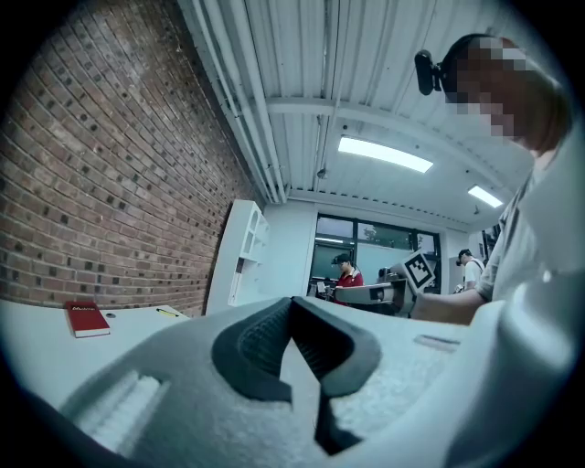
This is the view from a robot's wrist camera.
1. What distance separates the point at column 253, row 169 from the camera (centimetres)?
195.6 cm
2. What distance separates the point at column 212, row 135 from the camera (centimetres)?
101.9 cm
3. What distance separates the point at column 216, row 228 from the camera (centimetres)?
138.5 cm
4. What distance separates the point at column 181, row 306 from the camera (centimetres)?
94.1 cm
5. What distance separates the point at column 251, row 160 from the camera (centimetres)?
176.9 cm
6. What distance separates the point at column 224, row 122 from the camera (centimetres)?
110.3 cm
